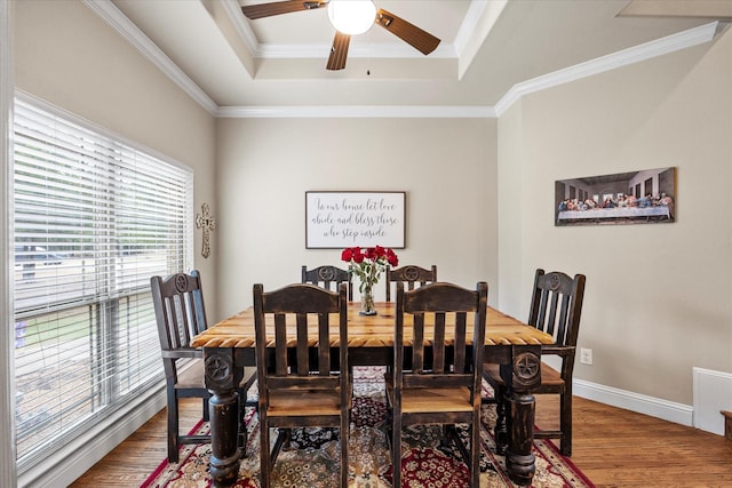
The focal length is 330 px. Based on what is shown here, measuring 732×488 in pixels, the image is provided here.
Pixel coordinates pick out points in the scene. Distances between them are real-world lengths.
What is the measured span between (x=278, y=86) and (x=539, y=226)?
2.74 meters

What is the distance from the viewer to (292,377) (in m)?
1.54

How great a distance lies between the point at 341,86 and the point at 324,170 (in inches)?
34.6

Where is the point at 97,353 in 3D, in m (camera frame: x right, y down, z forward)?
(-1.63, 0.67, 2.01)

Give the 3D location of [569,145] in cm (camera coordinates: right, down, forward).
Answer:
(175, -85, 285)

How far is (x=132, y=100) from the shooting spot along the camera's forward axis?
7.40 feet

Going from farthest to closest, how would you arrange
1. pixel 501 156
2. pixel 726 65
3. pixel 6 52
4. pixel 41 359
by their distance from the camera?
pixel 501 156 → pixel 726 65 → pixel 41 359 → pixel 6 52

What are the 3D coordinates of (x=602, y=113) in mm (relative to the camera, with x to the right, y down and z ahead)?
(1924, -1062, 2684)

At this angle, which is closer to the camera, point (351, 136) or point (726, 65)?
point (726, 65)

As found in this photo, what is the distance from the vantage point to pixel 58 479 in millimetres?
1681

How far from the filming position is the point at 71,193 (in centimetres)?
182

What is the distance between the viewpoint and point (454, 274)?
3598 millimetres

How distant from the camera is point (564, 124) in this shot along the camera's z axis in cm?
287

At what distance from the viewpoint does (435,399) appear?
1.67 meters

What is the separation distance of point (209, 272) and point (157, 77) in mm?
1824

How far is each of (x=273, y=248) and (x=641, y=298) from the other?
10.8 ft

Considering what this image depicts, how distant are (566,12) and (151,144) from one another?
3000 millimetres

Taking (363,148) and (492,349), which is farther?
(363,148)

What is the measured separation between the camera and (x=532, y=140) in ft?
9.98

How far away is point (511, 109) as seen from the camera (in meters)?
3.29

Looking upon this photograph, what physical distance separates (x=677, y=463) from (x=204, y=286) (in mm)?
3822

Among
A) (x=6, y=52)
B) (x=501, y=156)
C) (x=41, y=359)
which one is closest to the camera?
(x=6, y=52)

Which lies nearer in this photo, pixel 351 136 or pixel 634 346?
pixel 634 346
